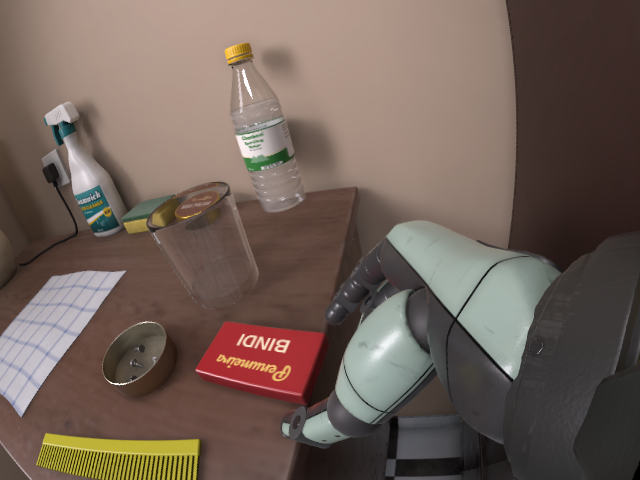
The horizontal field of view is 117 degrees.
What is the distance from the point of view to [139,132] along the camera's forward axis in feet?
1.448

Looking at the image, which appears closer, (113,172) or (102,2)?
(102,2)

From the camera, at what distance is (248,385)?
0.591ft

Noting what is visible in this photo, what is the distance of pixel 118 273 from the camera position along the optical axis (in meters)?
0.369

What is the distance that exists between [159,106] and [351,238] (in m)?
0.354

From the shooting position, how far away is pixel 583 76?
0.147 meters

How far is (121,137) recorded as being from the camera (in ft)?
1.484

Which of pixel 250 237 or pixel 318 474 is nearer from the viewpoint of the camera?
pixel 318 474

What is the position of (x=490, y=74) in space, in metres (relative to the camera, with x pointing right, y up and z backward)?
(0.207, 0.201, -0.306)

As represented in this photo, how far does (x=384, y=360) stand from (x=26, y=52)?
0.814 m

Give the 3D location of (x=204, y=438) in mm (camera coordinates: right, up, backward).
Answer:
(-73, -126, -163)

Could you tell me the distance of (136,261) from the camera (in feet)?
1.275

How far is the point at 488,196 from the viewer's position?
15.66 inches

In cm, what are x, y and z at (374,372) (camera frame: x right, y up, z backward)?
(1.6, -3.9, -8.7)

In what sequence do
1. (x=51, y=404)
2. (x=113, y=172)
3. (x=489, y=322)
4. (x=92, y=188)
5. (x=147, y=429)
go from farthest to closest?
(x=113, y=172) → (x=92, y=188) → (x=51, y=404) → (x=147, y=429) → (x=489, y=322)

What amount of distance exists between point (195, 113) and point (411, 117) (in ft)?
0.991

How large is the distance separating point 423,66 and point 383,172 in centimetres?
15.2

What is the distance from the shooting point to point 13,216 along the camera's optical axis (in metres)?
0.664

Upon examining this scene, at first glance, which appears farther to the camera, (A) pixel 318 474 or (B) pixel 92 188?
(B) pixel 92 188

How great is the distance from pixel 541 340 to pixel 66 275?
601 mm

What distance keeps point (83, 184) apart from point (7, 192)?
1.889 ft

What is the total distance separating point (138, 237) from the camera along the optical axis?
0.459 metres

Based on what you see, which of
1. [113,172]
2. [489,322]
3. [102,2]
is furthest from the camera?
[113,172]
